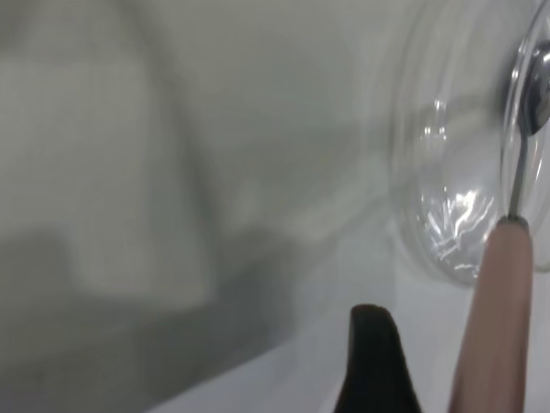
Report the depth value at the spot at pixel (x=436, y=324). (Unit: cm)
18.5
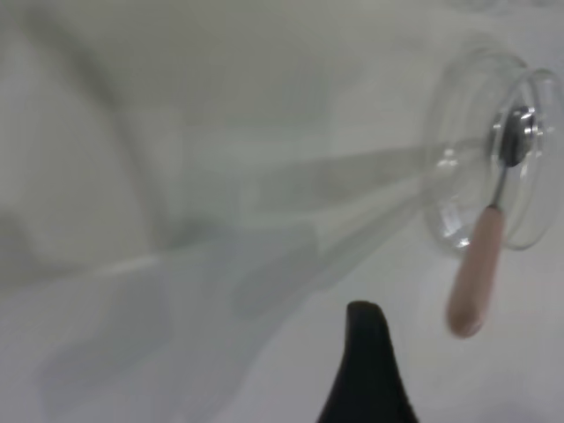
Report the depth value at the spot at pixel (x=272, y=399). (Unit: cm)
17.5
